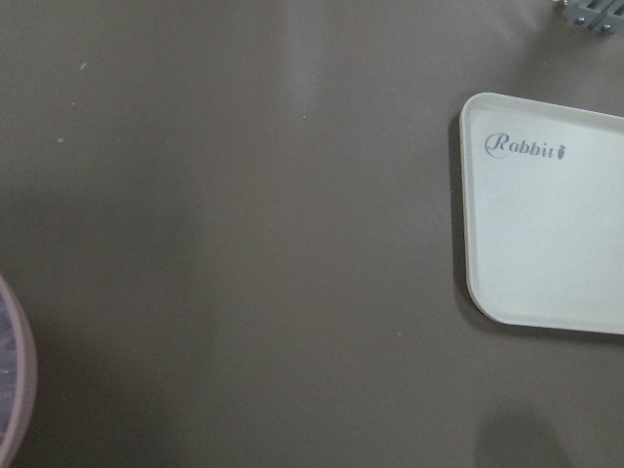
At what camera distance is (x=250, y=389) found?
33.3cm

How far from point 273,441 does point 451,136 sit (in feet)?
1.010

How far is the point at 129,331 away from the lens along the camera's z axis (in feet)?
1.079

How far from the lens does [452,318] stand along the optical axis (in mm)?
378

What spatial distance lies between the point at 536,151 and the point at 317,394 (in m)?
0.311

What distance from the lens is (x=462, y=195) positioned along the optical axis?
41.2 centimetres

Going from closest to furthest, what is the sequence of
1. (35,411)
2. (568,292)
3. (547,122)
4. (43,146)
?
(35,411)
(43,146)
(568,292)
(547,122)

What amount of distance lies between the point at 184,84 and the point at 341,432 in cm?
31.3

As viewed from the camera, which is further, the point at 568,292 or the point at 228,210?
the point at 568,292

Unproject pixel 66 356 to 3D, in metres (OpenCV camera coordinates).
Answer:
(-0.172, 0.084, 0.317)

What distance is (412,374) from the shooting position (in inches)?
14.09

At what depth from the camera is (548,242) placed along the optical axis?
415 mm

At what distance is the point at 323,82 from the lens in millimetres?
421

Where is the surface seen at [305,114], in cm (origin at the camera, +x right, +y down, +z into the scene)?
(-0.6, -11.0, 40.8)

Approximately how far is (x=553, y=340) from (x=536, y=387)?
0.044 m

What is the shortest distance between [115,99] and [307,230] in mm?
194

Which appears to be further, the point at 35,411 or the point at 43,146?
the point at 43,146

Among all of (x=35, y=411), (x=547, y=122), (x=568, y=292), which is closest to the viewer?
(x=35, y=411)

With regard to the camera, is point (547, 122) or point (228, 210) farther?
point (547, 122)

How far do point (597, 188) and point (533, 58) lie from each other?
0.501ft

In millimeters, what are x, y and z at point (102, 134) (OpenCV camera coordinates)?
(-170, -83, 368)

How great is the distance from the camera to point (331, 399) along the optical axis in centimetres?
34.1

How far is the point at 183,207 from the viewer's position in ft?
1.190
